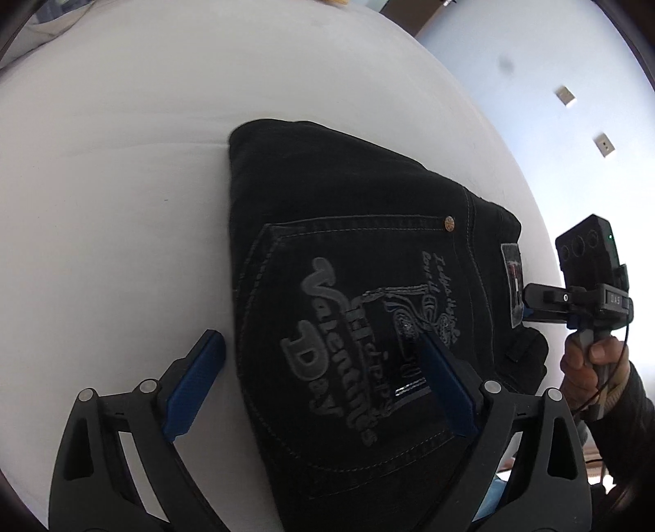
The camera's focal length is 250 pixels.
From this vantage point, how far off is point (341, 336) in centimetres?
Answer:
10.2 cm
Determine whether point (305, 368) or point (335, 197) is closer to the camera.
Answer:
point (305, 368)
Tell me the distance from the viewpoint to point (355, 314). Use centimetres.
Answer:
10.6 cm
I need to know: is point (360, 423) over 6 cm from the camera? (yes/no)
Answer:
yes
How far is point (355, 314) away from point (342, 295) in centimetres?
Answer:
1.0 cm
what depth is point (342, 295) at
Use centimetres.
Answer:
10.7 cm
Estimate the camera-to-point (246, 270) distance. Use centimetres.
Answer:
10.7 cm
